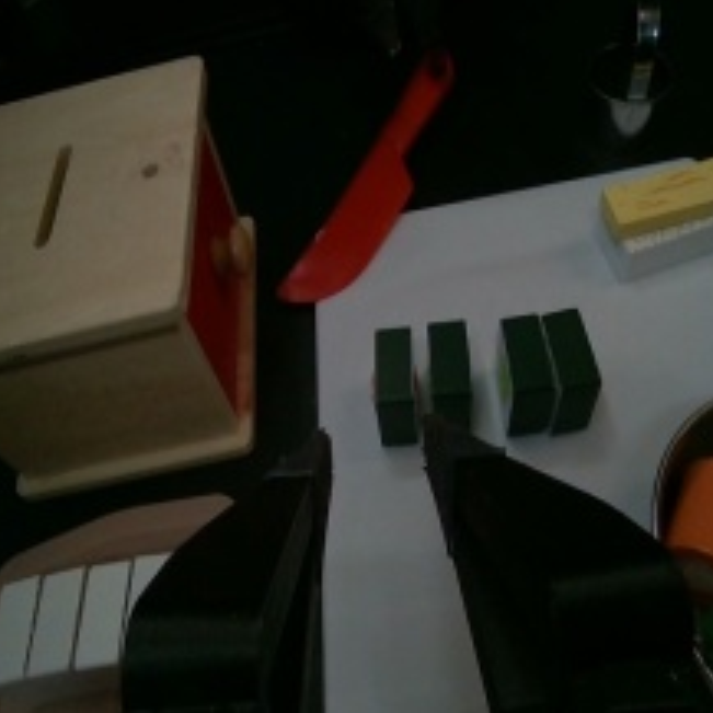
As for the spot at (234,169) and the green sushi roll @ (448,366), the farther away is the spot at (234,169).
As for the yellow block @ (671,198) and the spot at (560,395), the farther away is the yellow block @ (671,198).
As for the spot at (274,129) and the white cutting board @ (606,340), the farther away is the spot at (274,129).
As for the spot at (619,238) and the spot at (116,366), the farther away is the spot at (619,238).
